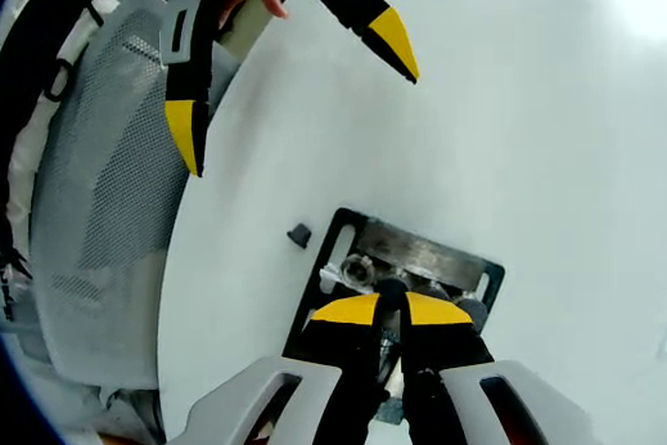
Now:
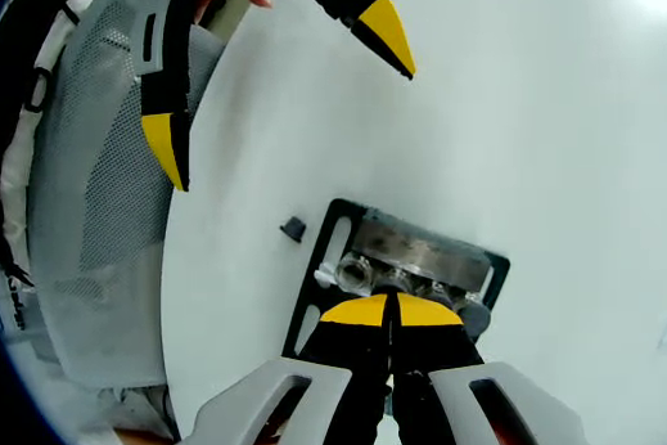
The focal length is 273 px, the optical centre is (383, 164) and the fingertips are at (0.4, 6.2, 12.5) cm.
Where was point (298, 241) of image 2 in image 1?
[303, 246]
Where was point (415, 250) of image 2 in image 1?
[415, 251]
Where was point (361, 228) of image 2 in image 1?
[365, 232]
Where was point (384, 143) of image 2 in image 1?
[389, 152]
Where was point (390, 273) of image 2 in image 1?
[391, 271]
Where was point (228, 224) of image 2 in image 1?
[236, 228]
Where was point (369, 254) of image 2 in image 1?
[372, 253]
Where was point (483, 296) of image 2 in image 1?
[481, 298]
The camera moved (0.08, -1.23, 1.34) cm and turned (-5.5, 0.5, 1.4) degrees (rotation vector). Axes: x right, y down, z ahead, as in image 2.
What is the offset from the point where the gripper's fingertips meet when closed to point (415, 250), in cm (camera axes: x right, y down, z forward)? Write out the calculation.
Same point in image 1: (415, 251)
Lens distortion: small
Corrected for the turn = (415, 251) rotated by (5.5, -0.5, -1.4) degrees = (414, 222)
Disparity in y = 222 - 250 = -28 px
Pixels from centre = 222 - 164 = 58 px
Depth = (focal length × move down - pixels from centre × move ahead) / disparity = (273 × (-1.23) - 58 × 1.34) / (-28) = (-335.79 - 77.72) / (-28) = -413.51 / (-28) = 14.8 cm
Right of the camera ≈ 1.8 cm
Down from the camera ≈ 4.8 cm
Offset = (right, down, depth) - fingertips = (1.8, 4.8, 14.8) - (0.4, 6.2, 12.5) = (1.4, -1.4, 2.3) cm
Would the fingertips close on that exact spot? no
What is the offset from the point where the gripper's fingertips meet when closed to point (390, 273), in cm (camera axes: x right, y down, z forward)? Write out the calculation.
Same point in image 1: (391, 271)
Lens distortion: small
Corrected for the turn = (391, 271) rotated by (5.5, -0.5, -1.4) degrees = (391, 242)
Disparity in y = 242 - 273 = -31 px
Pixels from centre = 242 - 164 = 78 px
Depth = (focal length × move down - pixels from centre × move ahead) / disparity = (273 × (-1.23) - 78 × 1.34) / (-31) = (-335.79 - 104.52) / (-31) = -440.31 / (-31) = 14.2 cm
Right of the camera ≈ 0.4 cm
Down from the camera ≈ 6.0 cm
Offset = (right, down, depth) - fingertips = (0.4, 6.0, 14.2) - (0.4, 6.2, 12.5) = (0.0, -0.2, 1.7) cm
Would the fingertips close on that exact spot? no
